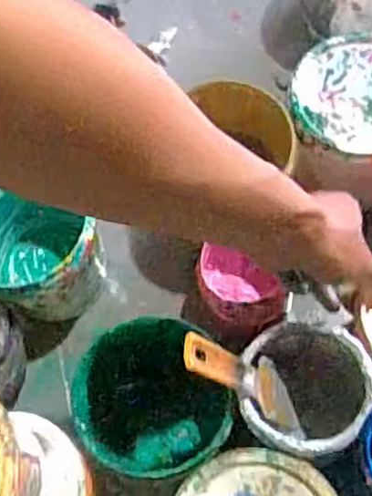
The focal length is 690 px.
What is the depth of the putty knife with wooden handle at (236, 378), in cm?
51.5
